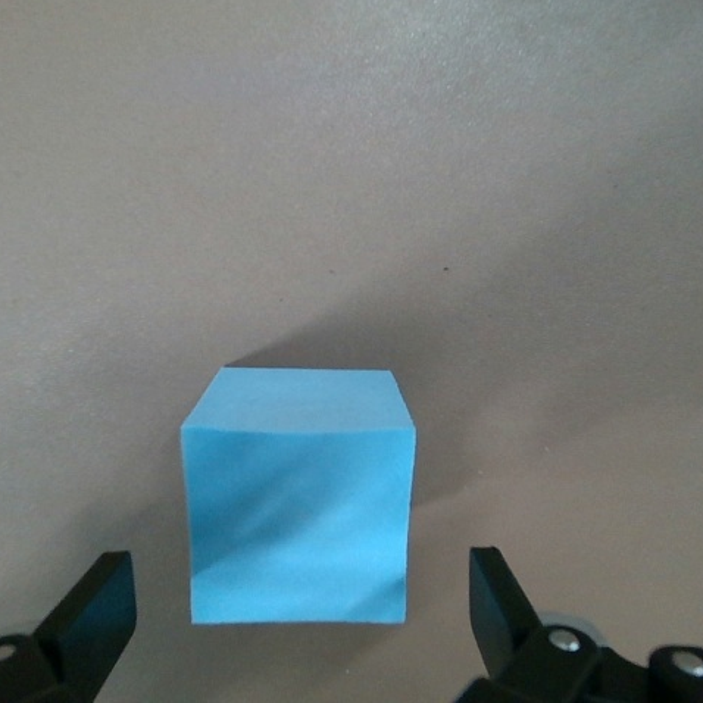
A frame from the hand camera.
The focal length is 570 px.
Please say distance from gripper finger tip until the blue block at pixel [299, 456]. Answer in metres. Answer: Around 0.046 m.
